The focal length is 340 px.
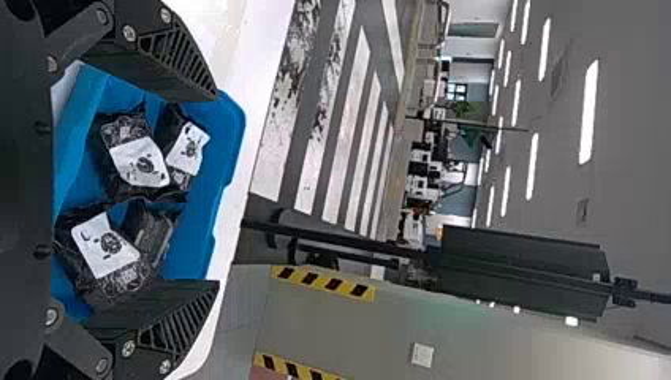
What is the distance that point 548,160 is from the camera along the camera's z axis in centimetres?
557.9

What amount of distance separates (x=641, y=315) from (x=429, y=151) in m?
6.834

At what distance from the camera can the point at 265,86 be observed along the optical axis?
2.402 feet

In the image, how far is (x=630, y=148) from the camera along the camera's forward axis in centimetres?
312.6

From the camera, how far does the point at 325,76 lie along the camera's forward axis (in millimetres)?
3069

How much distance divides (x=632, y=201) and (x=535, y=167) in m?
3.510

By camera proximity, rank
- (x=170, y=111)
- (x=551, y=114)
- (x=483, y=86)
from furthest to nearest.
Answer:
(x=483, y=86), (x=551, y=114), (x=170, y=111)

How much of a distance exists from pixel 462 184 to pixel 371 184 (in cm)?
438.3

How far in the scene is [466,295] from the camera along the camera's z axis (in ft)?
5.512

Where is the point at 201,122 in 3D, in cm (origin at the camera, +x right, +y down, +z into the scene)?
(-21.5, -10.1, 52.9)

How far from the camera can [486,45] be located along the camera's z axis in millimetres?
9426

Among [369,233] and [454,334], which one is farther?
[369,233]

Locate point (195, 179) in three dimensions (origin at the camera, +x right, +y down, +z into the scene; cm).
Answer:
(-22.0, -1.3, 51.9)

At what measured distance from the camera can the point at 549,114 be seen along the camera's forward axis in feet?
19.202

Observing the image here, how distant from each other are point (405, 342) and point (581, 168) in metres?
3.415

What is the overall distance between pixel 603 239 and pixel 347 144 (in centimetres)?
278.6

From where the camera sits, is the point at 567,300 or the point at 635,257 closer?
the point at 567,300

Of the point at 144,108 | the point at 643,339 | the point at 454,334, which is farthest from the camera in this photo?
the point at 643,339

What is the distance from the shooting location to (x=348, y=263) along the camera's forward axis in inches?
194.73

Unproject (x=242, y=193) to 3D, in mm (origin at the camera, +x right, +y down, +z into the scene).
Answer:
(-202, 11, 711)

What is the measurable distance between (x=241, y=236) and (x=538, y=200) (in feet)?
17.349

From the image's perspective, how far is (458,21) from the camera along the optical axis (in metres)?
9.573

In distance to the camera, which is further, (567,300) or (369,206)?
(369,206)
